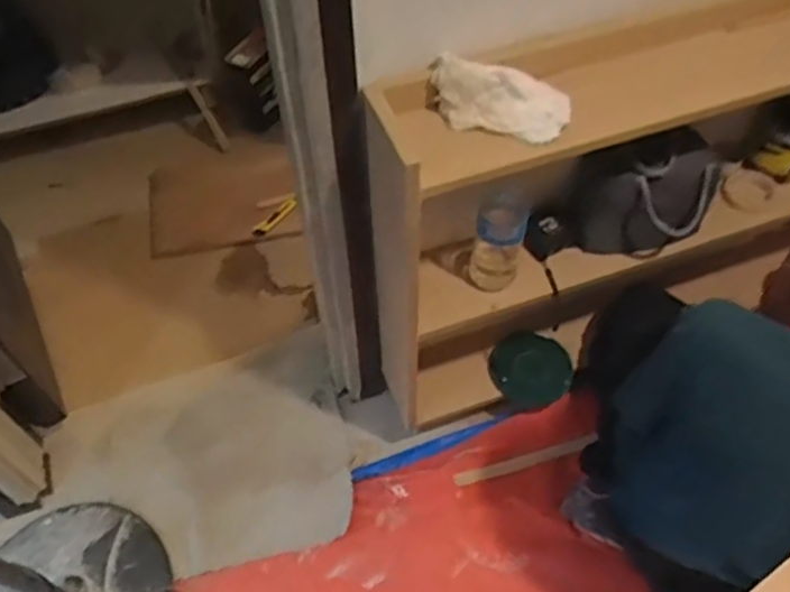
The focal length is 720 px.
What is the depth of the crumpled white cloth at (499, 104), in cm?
93.8
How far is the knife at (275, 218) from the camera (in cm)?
186.1
